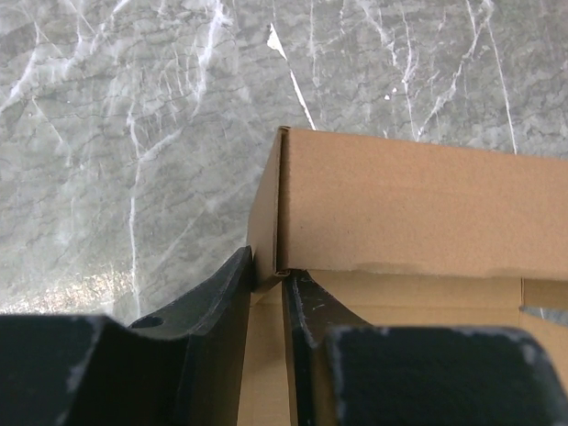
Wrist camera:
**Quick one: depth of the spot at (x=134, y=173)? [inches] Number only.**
7.6

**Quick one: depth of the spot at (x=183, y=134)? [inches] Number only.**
8.1

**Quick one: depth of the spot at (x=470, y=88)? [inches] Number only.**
11.8

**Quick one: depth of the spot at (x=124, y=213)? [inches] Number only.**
7.3

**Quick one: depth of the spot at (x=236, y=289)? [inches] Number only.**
3.9

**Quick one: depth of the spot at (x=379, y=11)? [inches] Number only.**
11.2

